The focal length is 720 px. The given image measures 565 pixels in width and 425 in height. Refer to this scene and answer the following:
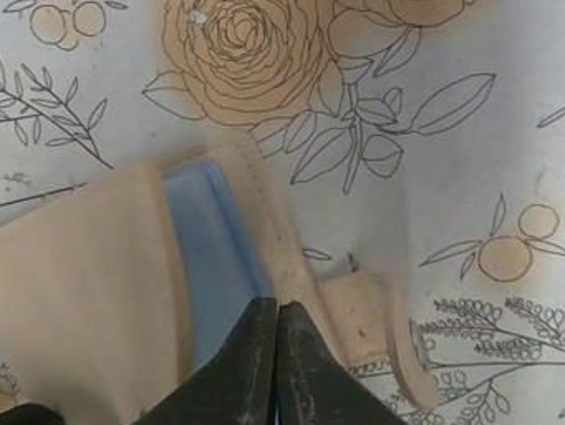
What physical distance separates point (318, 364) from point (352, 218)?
0.212 feet

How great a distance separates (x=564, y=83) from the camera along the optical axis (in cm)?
15.3

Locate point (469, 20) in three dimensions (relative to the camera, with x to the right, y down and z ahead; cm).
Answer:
(4.0, -4.1, 15.4)

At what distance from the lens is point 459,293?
0.164m

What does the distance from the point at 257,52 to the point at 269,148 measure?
2.2 centimetres

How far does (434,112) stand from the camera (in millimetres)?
159

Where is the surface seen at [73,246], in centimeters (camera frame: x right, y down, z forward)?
(-4.7, 0.8, 16.2)

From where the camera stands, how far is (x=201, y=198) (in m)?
0.166

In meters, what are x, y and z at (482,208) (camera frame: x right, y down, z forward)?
(0.045, -0.001, 0.160)

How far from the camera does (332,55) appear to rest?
0.527 ft

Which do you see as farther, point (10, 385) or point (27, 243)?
point (10, 385)

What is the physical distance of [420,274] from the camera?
165mm

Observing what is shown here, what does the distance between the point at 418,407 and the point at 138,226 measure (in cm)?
7.8

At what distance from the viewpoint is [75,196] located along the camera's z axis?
0.168 meters

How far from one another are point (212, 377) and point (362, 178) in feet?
0.251

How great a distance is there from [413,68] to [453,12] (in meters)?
0.014

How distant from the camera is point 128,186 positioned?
164 mm

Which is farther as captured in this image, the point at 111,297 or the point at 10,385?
the point at 10,385

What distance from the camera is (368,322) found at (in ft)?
0.553

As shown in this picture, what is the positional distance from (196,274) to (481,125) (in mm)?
71
